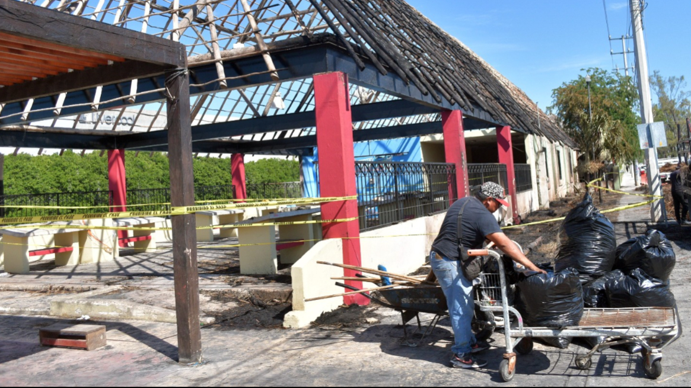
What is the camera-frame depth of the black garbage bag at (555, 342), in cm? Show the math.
Opposite edges: (536, 339), (570, 342)
Actual span parallel to the image plane ≈ 31.4 cm
Apparent span = √((570 - 536)² + (342 - 339)²) = 34 px
Focal length ≈ 570 px
Distance from the camera = focal length · actual span / apparent span = 570 · 31.4 / 34 = 526.4 cm
